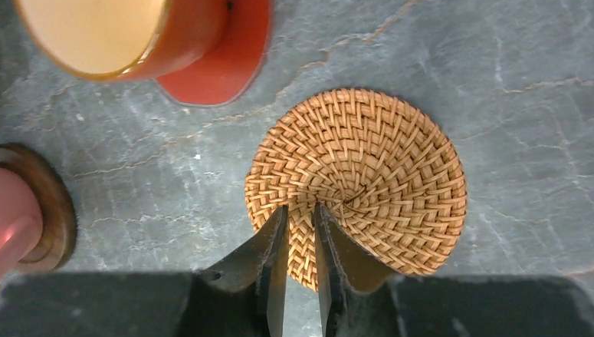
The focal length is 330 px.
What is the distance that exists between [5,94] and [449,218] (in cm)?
26.2

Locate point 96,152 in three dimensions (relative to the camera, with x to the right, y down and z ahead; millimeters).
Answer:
(-116, -9, 195)

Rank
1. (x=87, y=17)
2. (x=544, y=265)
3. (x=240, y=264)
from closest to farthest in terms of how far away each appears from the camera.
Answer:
(x=240, y=264) → (x=87, y=17) → (x=544, y=265)

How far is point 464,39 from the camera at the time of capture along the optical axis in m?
0.126

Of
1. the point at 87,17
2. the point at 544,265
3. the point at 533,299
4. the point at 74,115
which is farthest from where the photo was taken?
the point at 74,115

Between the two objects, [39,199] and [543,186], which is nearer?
[543,186]

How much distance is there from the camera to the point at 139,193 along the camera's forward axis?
0.628ft

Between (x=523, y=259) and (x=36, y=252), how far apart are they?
0.926ft

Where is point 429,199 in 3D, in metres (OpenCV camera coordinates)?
(0.055, 0.013, 0.135)

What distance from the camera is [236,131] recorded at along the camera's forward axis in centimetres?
16.4

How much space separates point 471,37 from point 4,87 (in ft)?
0.849

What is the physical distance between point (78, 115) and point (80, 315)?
7.78 inches

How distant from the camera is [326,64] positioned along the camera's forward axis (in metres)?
0.144

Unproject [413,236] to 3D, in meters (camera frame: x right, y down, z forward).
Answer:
(0.050, 0.029, 0.138)

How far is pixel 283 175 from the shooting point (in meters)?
0.154

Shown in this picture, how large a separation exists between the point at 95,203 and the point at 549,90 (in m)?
0.238

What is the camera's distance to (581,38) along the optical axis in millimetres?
115

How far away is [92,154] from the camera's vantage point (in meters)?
0.197

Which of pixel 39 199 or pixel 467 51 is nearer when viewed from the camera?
pixel 467 51

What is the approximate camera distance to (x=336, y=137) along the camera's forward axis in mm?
145

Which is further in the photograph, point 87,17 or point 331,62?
point 331,62

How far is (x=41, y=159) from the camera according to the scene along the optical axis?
0.682 ft

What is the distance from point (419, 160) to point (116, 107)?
0.524 feet
